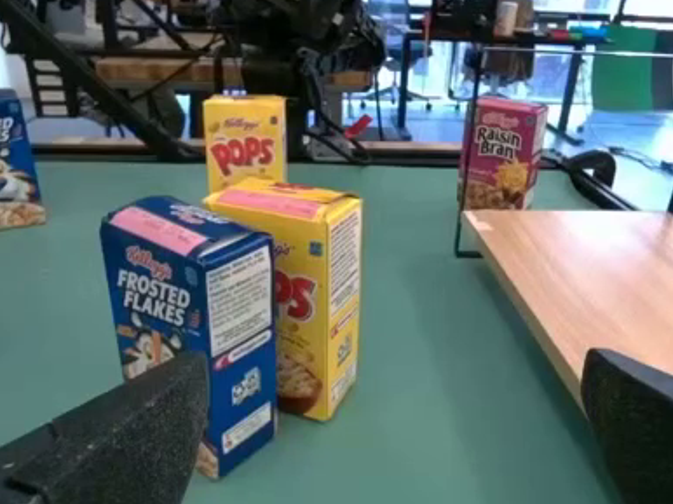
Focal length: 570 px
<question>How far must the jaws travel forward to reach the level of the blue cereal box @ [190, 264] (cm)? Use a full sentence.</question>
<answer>The forward distance from the fingertips along the gripper's axis to the blue cereal box @ [190, 264] is 12.7 cm.</answer>
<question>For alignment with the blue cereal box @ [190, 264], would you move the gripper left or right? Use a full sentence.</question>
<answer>Relative to the end effector, the blue cereal box @ [190, 264] falls on the left.</answer>
